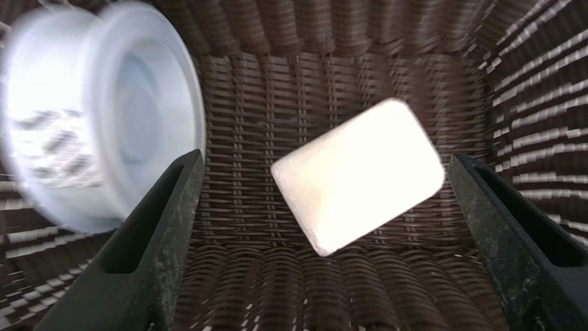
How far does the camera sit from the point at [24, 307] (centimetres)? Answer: ~15.4 cm
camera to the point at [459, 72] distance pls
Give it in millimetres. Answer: ~239 mm
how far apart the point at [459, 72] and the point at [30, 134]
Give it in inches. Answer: ~9.5 in
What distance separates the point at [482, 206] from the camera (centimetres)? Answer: ~10.5 cm
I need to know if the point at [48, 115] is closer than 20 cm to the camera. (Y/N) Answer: Y
